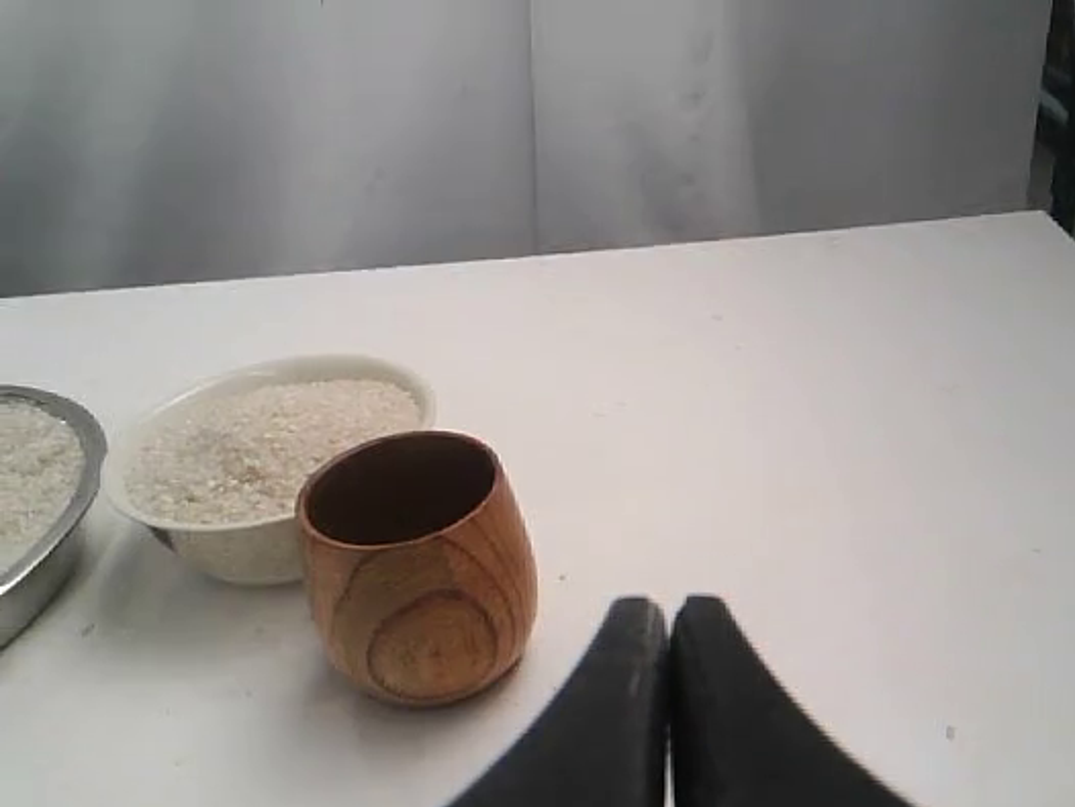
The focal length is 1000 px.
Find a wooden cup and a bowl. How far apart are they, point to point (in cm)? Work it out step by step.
Wooden cup: pixel (419, 566), depth ≈ 30.9 cm
Bowl: pixel (248, 552), depth ≈ 37.0 cm
Difference in the image plane ≈ 7.6 cm
Depth difference = 37.0 - 30.9 = 6.1 cm
Distance = sqrt(difference in the image plane^2 + depth difference^2) = sqrt(7.6^2 + 6.1^2) = 9.7 cm
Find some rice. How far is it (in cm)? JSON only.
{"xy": [234, 460], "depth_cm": 37.2}
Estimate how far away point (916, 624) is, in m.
0.37
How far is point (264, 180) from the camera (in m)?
0.82
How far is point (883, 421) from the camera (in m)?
0.48
